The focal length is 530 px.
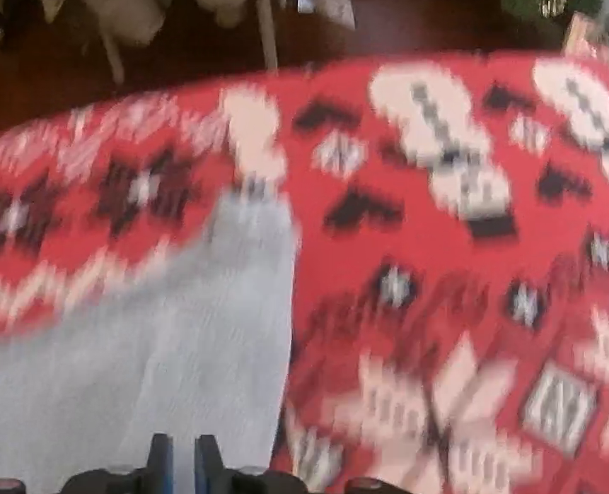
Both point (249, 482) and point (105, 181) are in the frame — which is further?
point (105, 181)

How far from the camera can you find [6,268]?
0.257 metres

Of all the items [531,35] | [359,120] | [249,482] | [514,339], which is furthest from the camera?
[531,35]

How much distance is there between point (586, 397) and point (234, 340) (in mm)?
172

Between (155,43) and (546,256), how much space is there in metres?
1.169

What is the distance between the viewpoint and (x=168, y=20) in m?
1.242

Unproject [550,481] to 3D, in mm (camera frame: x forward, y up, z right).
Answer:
(199, -96, 115)

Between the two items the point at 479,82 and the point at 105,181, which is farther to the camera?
the point at 479,82

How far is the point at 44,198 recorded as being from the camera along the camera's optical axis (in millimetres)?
286

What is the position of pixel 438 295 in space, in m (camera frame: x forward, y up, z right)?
(0.250, -0.022, 0.066)

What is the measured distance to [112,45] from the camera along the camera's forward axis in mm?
1057

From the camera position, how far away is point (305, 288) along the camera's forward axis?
25.1 centimetres

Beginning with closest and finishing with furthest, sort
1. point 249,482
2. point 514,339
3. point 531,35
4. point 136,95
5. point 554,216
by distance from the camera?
1. point 249,482
2. point 514,339
3. point 554,216
4. point 136,95
5. point 531,35

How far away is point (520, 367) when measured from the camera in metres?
0.229

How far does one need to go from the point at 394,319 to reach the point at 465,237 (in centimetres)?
6.3

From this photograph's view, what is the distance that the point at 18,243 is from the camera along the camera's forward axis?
26.7cm

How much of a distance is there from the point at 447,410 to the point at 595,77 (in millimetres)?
302

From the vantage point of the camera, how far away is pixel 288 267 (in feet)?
0.786

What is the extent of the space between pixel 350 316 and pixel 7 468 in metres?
0.169

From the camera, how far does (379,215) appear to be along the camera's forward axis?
27.6cm

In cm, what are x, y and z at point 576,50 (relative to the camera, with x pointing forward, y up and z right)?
(90.4, 40.1, 56.5)

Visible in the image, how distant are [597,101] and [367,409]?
29.2cm

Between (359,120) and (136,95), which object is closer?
(359,120)
